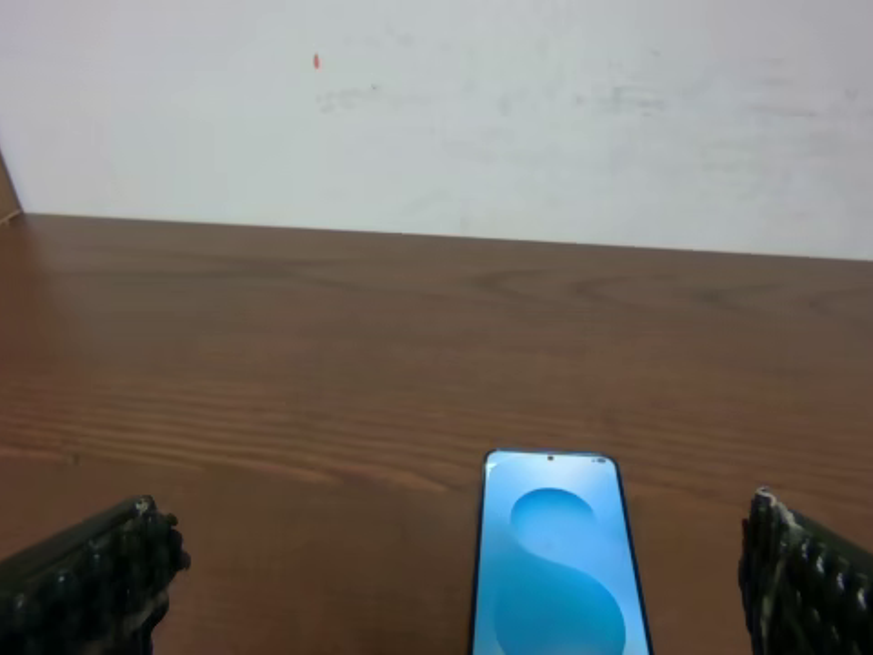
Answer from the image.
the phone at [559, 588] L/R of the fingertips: Right.
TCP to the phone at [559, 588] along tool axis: 11.4 cm.
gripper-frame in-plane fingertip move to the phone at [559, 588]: Right 4.2 cm, then down 14.7 cm.
